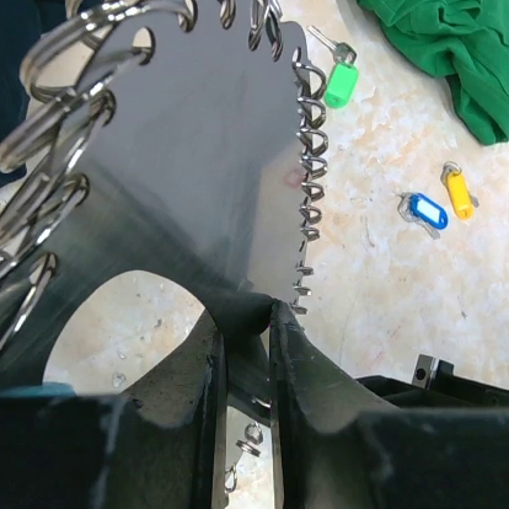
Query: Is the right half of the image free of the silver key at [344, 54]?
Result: no
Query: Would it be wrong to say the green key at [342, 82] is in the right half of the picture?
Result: no
